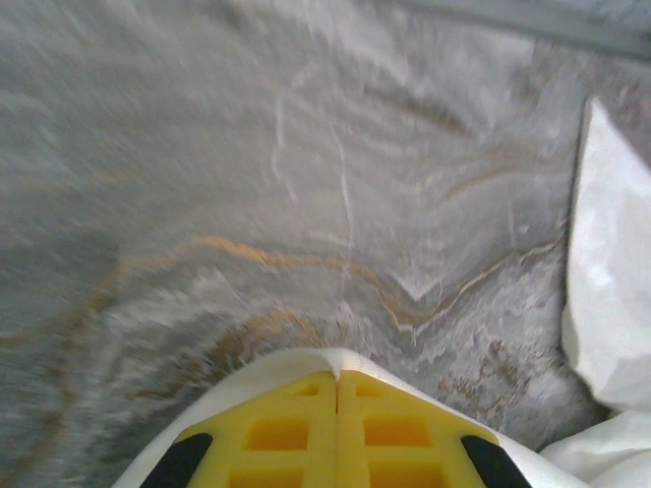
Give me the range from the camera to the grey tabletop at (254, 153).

5.1 in.

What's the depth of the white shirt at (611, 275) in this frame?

10.6 in.

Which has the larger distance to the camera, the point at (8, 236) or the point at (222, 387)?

The point at (222, 387).

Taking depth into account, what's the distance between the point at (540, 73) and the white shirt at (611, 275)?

5.7 in.

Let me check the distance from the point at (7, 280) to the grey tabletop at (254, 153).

2.9 in.

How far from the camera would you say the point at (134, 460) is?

4.2 in.

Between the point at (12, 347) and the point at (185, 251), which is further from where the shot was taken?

The point at (185, 251).

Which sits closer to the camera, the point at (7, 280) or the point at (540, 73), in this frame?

The point at (7, 280).

